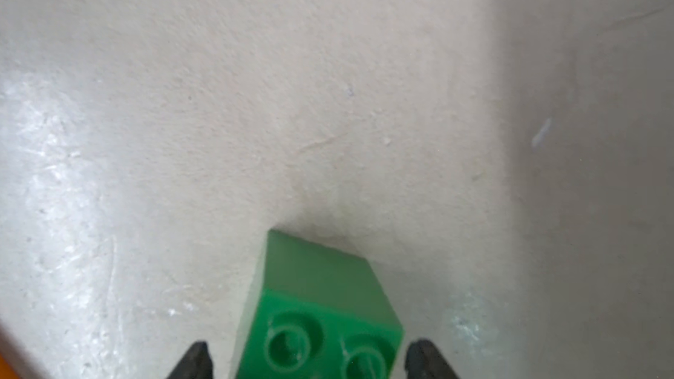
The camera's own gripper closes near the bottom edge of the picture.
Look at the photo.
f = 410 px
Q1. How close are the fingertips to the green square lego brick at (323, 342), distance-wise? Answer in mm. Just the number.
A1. 16

